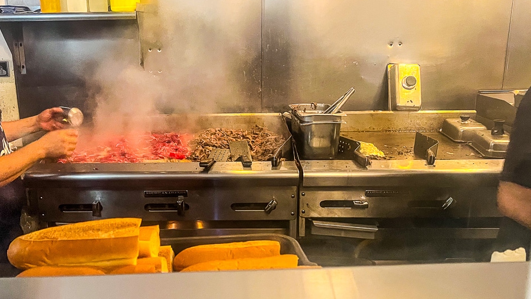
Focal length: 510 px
What distance separates the sliced bread roll at (79,245) from the camera? -> ~114.5 cm.
Check whether pixel (43,246) lies at a greater depth than pixel (48,8). True or false? -> False.
delta depth pixel (5,152) vs pixel (410,290)? -> ~44.8 cm.
